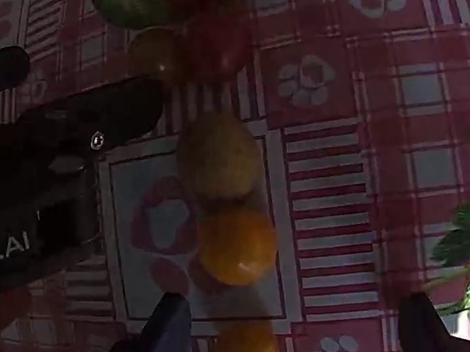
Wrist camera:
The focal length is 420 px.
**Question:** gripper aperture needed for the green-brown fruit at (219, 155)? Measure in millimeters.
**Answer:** Approximately 25 millimeters.

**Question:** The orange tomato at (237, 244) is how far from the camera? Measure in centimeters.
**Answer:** About 12.0 centimeters from the camera.

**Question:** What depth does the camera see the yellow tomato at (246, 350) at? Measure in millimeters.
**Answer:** Roughly 122 millimeters from the viewpoint.

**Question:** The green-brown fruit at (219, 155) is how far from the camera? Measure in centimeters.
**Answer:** 11.9 centimeters or so.

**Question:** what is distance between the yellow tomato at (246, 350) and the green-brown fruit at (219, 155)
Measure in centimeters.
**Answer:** ~6.0 centimeters

